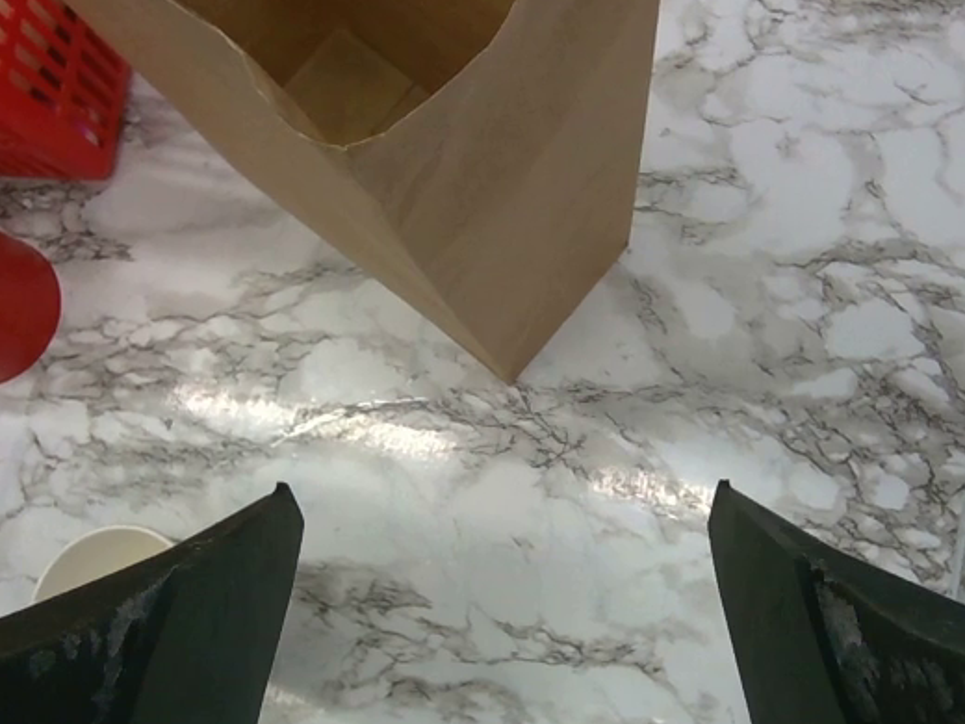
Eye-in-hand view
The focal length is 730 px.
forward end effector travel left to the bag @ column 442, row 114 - 82 millimetres
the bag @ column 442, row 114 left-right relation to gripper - left
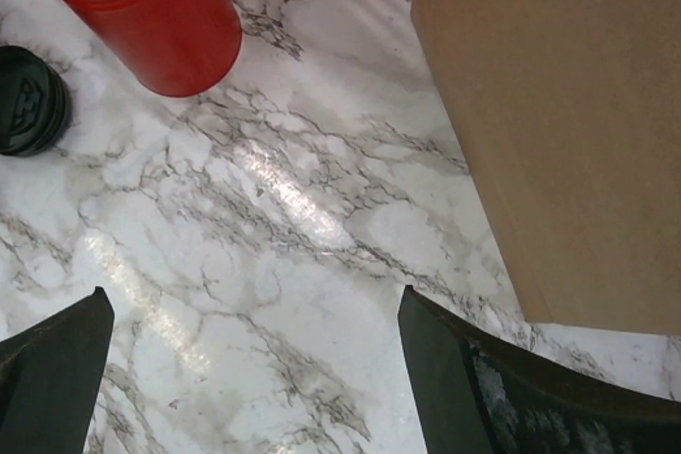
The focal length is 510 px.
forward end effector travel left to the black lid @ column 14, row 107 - 295 millimetres
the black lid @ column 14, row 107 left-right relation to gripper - left
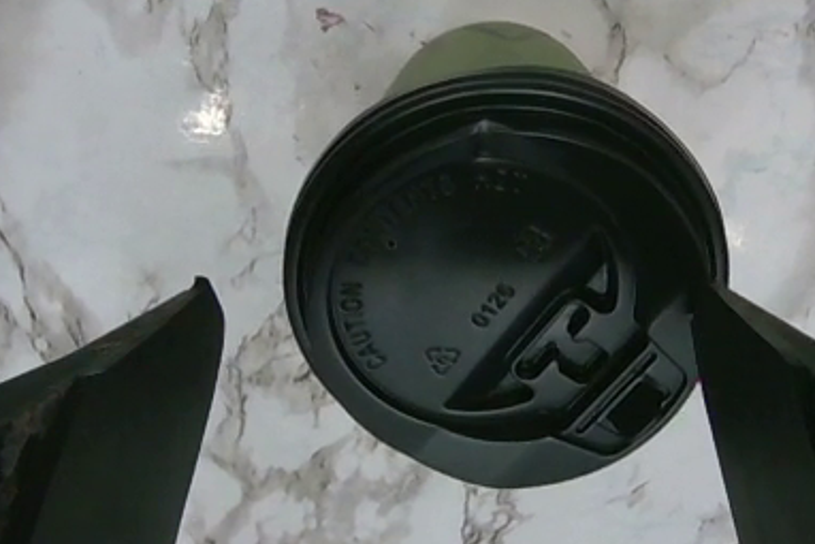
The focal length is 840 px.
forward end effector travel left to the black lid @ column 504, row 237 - 12 millimetres
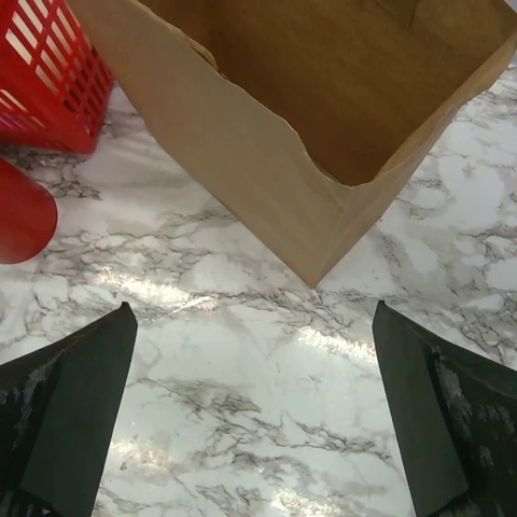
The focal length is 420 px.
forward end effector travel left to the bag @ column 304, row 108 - 311 millimetres
